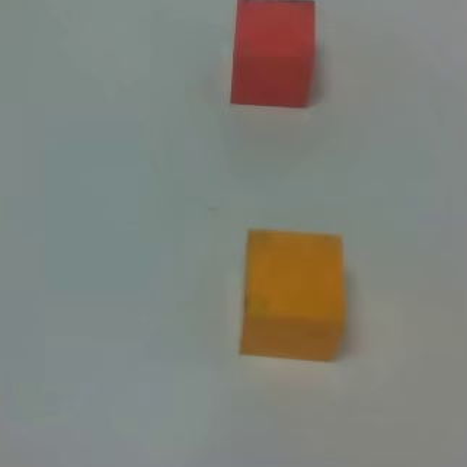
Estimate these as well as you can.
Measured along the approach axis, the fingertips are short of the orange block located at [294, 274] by 216 mm.
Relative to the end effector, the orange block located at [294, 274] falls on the right.
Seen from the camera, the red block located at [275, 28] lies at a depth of 446 mm.
